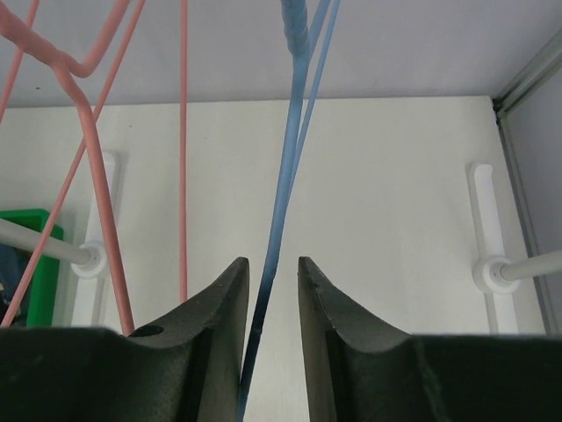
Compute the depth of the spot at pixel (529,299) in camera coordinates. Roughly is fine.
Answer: Roughly 0.52 m.
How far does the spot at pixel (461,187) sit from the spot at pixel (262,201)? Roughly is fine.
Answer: Roughly 0.34 m.
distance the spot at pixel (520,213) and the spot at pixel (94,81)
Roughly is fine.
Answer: Roughly 0.78 m.
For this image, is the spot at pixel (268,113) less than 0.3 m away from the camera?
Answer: No.
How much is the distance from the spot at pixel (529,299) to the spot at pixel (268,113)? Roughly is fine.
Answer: Roughly 0.52 m.
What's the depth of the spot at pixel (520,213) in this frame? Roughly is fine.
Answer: Roughly 0.61 m.
